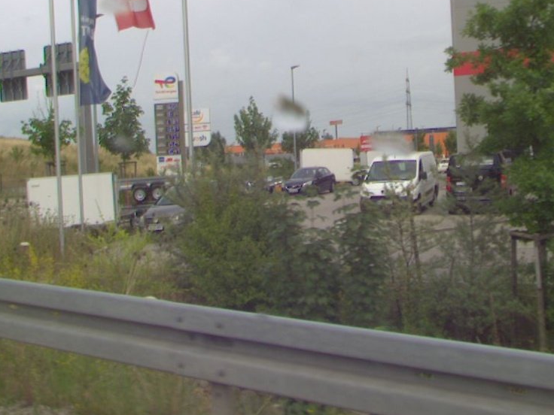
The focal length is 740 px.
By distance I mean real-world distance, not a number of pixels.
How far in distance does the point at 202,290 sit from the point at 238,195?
149cm

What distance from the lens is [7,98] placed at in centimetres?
4706

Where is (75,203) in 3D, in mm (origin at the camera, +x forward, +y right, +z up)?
(22545, -6097, 137)

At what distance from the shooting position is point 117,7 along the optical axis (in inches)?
688

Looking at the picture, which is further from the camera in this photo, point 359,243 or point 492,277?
point 492,277

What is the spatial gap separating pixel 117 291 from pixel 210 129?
88.2ft

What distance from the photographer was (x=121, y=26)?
17404 millimetres

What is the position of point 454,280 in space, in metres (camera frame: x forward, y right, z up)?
(10.61, 2.54, -1.01)

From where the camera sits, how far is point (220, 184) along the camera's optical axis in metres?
12.1

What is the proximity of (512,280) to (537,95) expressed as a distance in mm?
2671

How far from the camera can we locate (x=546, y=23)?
957 centimetres

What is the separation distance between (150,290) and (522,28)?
6249mm

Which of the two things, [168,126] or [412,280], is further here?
[168,126]

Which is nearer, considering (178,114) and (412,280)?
(412,280)

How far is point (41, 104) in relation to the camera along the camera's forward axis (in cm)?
2854

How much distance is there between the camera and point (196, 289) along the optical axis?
1055 centimetres

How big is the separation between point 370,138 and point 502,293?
5064 centimetres

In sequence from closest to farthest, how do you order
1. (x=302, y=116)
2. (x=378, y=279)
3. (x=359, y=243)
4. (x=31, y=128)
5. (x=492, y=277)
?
(x=359, y=243) → (x=378, y=279) → (x=492, y=277) → (x=31, y=128) → (x=302, y=116)

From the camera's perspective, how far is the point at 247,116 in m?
46.0

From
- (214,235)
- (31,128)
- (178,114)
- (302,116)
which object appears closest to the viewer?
(214,235)

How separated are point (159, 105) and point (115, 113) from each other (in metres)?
6.12

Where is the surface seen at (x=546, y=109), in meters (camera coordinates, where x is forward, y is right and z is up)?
(8.99, 3.32, 1.16)

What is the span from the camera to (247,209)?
11.0 m
